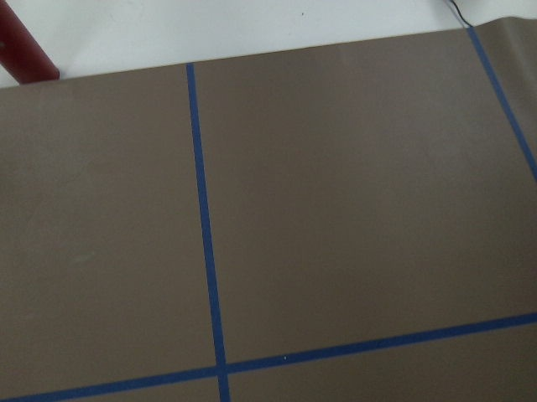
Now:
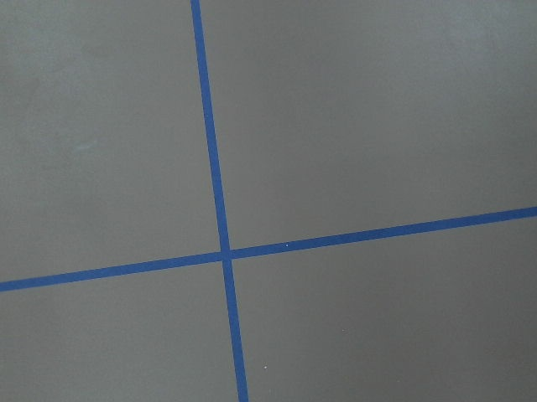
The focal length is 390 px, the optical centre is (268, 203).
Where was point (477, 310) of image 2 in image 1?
out of view
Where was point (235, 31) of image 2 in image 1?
[232, 149]
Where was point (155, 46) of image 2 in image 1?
[157, 163]
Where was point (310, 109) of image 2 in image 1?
[303, 219]
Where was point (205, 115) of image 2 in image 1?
[203, 227]
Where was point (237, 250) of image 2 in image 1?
[233, 364]
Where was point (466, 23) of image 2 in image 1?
[440, 140]
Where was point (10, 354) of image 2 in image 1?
out of view
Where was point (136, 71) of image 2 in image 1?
[138, 186]
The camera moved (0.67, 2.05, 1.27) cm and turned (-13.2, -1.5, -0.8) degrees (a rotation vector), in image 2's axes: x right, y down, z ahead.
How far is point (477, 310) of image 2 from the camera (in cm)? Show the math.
Same point in image 1: out of view, so can't triangulate
Depth by eye ~ 39.5 cm
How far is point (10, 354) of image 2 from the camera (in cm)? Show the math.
Same point in image 1: out of view, so can't triangulate
Depth by eye ~ 40.9 cm
